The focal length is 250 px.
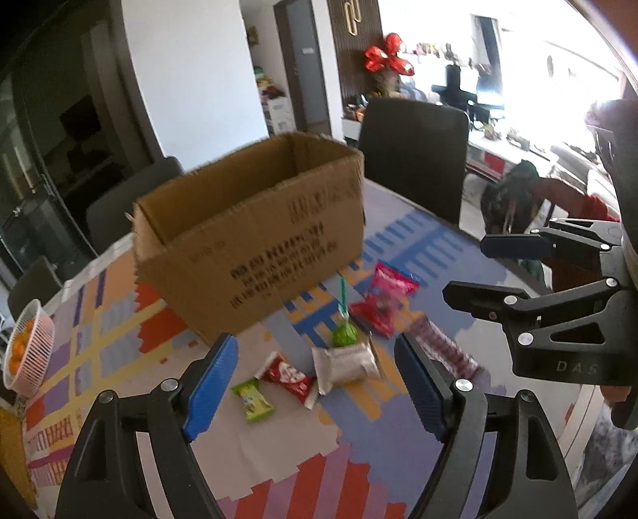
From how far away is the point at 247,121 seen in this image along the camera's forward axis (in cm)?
116.0

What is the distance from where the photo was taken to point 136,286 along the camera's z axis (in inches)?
14.34

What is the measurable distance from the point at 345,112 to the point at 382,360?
2.568 m

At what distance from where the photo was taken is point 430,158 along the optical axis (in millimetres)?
615

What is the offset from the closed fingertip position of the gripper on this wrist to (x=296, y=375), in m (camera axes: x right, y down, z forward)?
(-0.018, 0.064, 0.087)

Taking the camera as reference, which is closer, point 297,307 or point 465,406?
point 465,406

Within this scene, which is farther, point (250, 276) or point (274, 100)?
point (274, 100)

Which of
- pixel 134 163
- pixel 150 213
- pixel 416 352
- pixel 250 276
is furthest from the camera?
pixel 134 163

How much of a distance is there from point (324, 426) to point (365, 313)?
0.408 feet

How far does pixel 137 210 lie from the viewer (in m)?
0.226

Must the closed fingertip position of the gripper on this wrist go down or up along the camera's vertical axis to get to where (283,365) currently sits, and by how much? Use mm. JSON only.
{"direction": "down", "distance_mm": 57}

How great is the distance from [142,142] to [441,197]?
1.446m

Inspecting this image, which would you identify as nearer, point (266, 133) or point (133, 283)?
point (133, 283)

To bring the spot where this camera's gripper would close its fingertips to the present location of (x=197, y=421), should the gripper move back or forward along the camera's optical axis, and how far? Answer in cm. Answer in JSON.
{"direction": "back", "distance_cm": 6.7}

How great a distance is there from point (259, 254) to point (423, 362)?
0.567ft

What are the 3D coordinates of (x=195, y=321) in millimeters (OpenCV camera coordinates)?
(-120, 51, 222)

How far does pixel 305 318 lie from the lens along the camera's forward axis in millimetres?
281

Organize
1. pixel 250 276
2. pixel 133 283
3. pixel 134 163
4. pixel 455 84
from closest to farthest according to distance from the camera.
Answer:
1. pixel 250 276
2. pixel 133 283
3. pixel 134 163
4. pixel 455 84

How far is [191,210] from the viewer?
0.291 m

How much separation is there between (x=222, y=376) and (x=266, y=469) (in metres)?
0.161

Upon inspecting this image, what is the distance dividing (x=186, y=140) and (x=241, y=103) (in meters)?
0.358

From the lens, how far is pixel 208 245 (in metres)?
0.183

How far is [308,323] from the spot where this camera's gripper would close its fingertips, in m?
0.148

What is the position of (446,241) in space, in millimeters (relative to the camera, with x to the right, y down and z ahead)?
(198, -46, 333)

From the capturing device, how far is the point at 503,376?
18.8cm

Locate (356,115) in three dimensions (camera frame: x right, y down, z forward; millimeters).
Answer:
(387, -1497, 1992)

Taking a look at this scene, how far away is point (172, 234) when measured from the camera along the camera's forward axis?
290 mm
